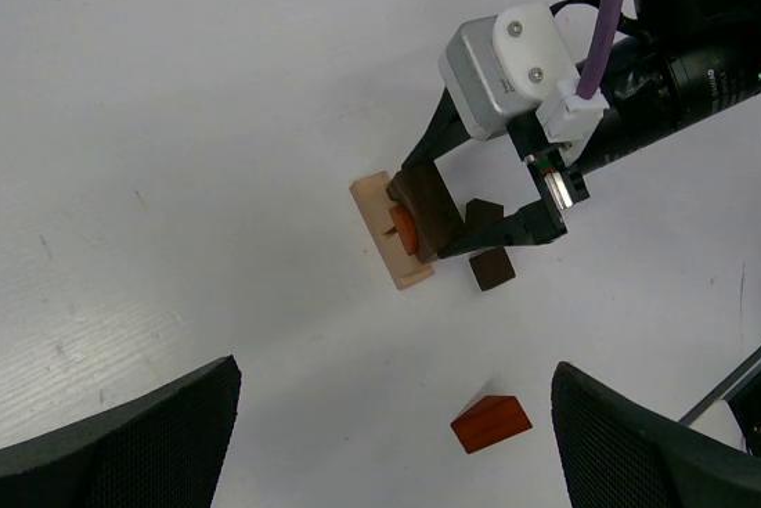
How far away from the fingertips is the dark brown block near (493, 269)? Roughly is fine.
31 centimetres.
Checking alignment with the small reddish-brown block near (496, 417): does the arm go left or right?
Right.
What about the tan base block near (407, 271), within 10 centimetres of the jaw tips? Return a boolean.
False
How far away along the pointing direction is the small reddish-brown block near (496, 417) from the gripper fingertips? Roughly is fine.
12 centimetres.
